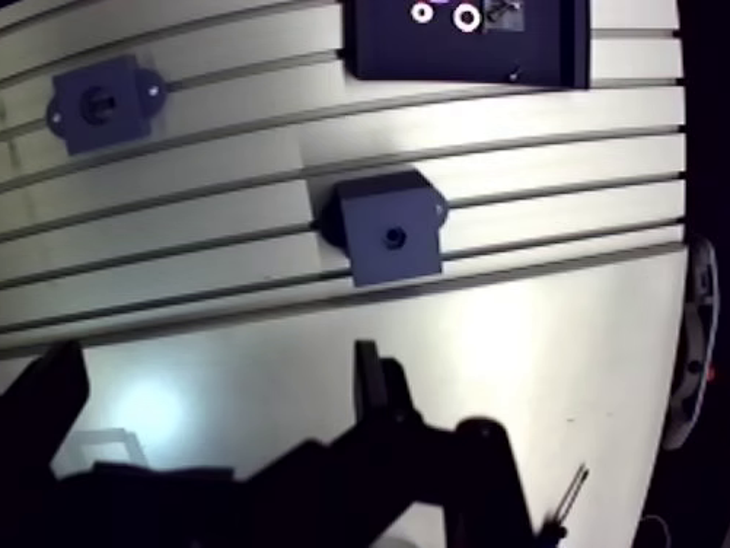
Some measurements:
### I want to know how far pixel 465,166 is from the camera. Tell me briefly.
I'd say 501 mm.

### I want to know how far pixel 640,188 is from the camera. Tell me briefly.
I'd say 525 mm.

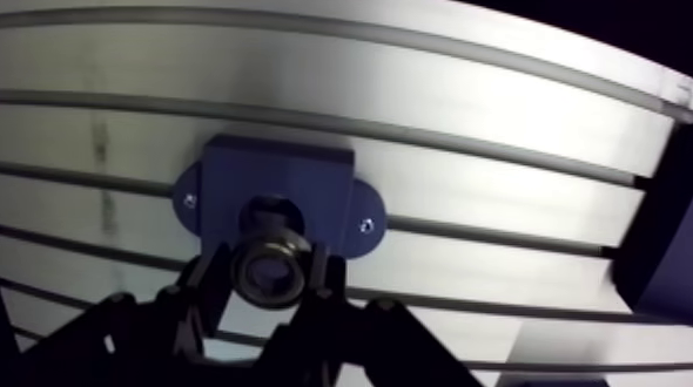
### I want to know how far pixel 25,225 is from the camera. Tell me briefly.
I'd say 257 mm.

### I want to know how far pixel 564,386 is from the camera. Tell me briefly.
I'd say 288 mm.

